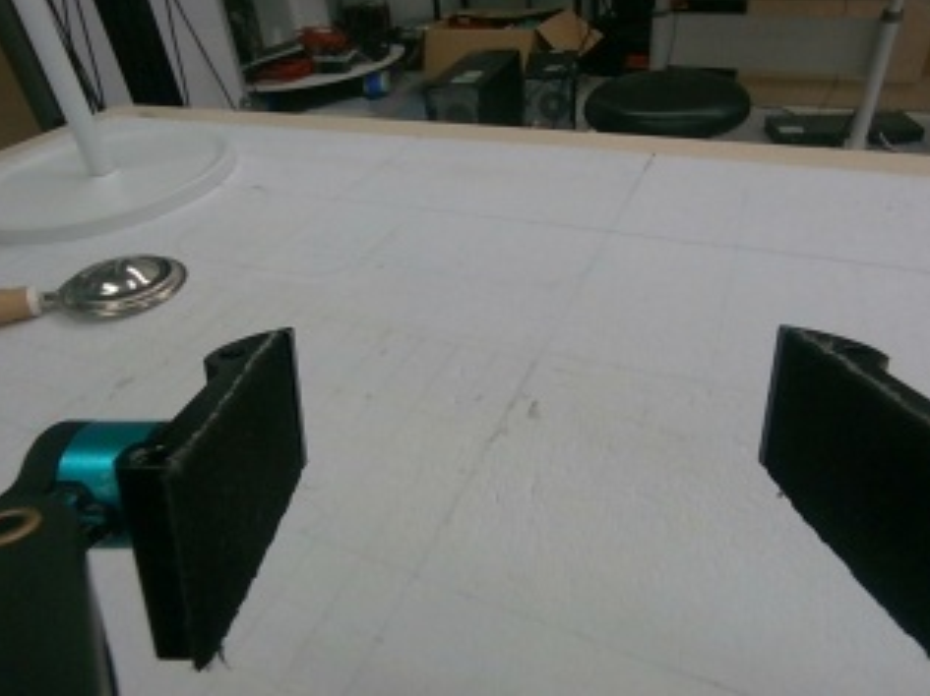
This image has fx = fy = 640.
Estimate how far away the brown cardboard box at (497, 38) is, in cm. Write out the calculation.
Real size ≈ 68.8 cm
Edges: (427, 48), (588, 27)
Apparent size = √((588 − 427)² + (48 − 27)²) = 162 px
Depth = focal length × real size ÷ apparent size = 640 × 68.8 ÷ 162 = 271.8 cm
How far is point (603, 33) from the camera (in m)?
2.82
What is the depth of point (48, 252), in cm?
43.9
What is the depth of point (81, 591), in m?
0.05
